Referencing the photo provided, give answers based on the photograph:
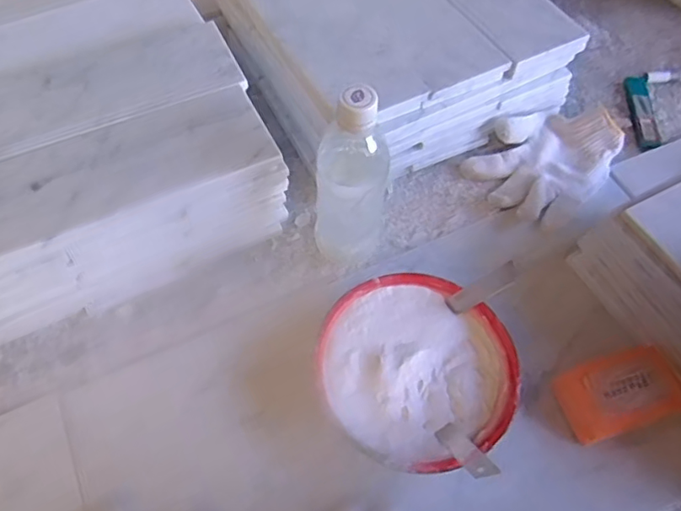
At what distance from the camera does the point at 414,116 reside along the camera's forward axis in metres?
0.58

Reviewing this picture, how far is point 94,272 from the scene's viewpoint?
1.669 feet

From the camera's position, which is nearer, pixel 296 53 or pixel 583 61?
pixel 296 53

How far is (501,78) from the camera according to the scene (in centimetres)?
60.8

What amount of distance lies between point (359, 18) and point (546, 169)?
10.60 inches

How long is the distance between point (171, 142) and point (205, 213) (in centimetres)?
7.1

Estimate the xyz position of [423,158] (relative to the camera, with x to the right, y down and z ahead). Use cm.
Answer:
(9.1, -10.7, 62.4)

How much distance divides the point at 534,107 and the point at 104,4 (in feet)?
1.61

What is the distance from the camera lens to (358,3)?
0.64m

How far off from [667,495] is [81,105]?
2.014 ft

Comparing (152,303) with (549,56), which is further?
(549,56)

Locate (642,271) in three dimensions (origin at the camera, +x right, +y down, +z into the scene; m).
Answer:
(0.268, 0.014, 0.508)

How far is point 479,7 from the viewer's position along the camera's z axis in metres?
0.64

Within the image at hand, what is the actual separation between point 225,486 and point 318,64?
419mm

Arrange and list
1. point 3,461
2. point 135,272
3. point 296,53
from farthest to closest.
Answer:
point 296,53 → point 135,272 → point 3,461

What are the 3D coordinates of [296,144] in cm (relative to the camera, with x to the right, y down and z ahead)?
(-5.2, -12.9, 65.2)

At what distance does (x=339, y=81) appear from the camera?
22.85 inches

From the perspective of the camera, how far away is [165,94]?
526mm

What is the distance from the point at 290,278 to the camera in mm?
564

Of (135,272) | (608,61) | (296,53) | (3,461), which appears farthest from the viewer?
(608,61)

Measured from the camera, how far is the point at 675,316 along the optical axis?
49.1 centimetres

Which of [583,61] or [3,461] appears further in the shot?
[583,61]

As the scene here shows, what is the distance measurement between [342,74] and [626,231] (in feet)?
1.02
